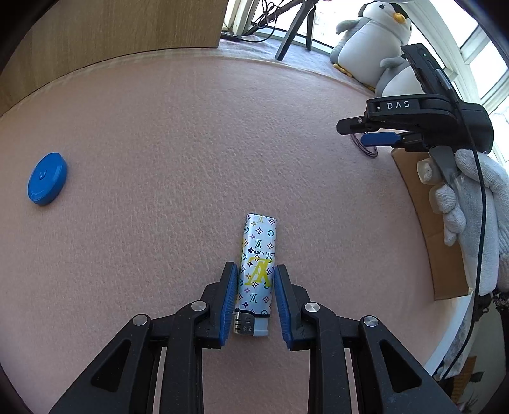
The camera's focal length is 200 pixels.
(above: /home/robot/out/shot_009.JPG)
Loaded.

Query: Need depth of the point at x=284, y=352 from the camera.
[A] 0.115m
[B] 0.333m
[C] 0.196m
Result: [A]
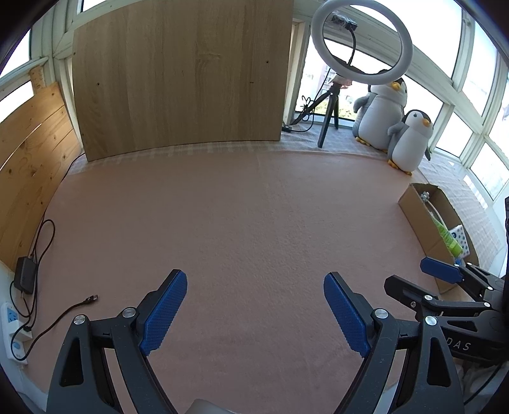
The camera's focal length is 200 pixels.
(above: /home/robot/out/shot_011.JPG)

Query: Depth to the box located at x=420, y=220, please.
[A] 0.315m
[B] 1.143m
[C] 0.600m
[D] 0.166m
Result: [A]
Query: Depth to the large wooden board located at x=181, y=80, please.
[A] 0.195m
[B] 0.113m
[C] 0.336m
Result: [C]
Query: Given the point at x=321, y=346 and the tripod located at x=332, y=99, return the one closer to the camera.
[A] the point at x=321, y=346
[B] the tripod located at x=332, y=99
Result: [A]
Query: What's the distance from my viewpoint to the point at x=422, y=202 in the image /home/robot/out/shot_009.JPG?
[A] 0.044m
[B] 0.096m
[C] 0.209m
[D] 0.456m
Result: [C]
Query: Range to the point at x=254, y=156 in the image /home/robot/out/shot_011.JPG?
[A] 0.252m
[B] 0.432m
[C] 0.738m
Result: [B]
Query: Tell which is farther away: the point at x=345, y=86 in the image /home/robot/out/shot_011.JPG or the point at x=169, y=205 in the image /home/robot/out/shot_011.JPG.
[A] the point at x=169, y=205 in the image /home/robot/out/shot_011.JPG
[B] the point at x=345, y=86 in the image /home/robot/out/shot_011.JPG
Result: [B]
